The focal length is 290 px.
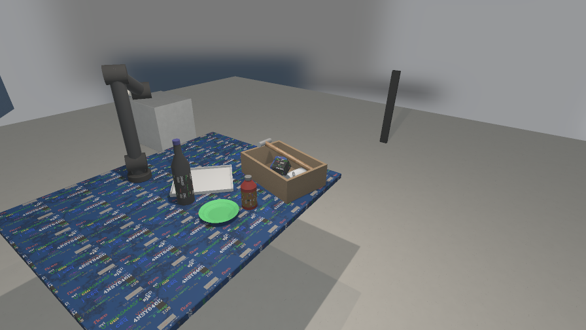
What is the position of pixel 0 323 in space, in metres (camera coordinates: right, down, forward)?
(-1.548, 0.841, 1.559)

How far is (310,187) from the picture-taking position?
4.683ft

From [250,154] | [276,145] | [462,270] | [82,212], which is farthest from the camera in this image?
[462,270]

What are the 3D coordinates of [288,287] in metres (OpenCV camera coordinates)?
(-0.030, 0.752, 1.814)

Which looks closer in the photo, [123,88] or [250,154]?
[123,88]

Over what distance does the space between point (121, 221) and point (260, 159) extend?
726 millimetres

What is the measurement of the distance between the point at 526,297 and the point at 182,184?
6.881ft

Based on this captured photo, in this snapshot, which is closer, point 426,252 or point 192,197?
point 192,197

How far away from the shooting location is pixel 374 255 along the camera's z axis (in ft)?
6.804

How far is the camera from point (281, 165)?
1.400m

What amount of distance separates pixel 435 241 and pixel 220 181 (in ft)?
5.501

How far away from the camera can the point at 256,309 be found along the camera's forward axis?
5.493 ft

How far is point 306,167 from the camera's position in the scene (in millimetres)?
1456

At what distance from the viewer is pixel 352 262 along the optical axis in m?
2.009

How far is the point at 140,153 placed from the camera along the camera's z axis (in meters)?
1.457

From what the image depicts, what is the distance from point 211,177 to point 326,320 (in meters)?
1.005

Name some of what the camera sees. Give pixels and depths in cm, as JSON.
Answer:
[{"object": "hammer", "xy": [282, 153], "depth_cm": 149.5}, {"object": "bottle", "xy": [248, 194], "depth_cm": 126.0}]

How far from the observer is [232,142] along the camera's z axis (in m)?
1.949
